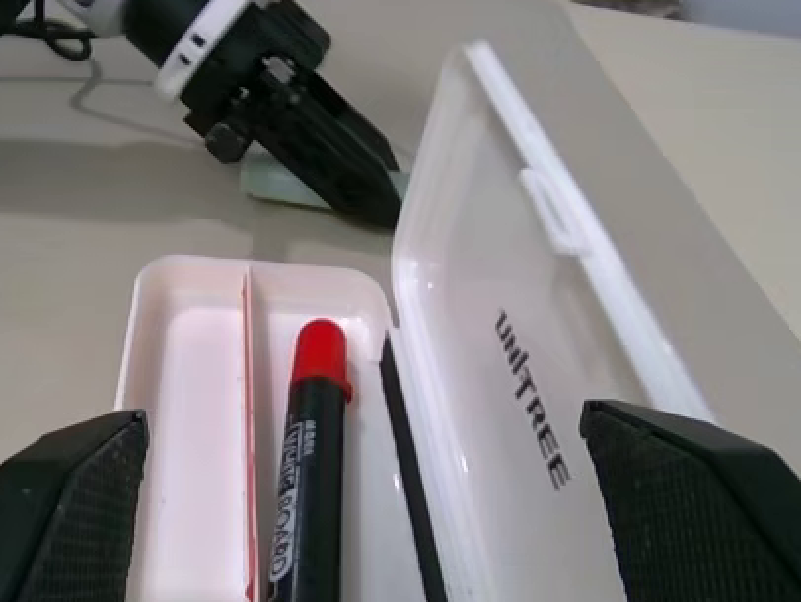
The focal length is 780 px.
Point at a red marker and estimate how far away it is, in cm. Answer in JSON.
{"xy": [304, 573], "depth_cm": 18.4}
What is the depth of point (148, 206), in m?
0.318
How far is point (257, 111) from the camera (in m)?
0.302
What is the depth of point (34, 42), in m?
0.409
